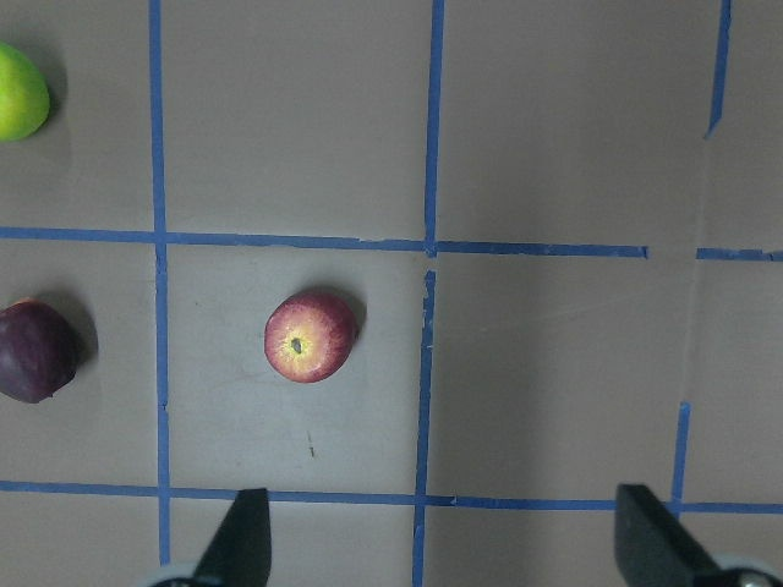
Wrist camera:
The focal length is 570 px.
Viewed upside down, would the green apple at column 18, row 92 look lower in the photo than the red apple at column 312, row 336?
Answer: yes
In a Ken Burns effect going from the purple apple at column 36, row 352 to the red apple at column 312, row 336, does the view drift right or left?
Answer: right
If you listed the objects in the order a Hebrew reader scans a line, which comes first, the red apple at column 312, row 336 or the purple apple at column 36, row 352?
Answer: the red apple
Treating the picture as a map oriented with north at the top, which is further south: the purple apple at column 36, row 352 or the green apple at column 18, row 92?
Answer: the purple apple
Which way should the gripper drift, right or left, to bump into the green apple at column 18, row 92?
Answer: left
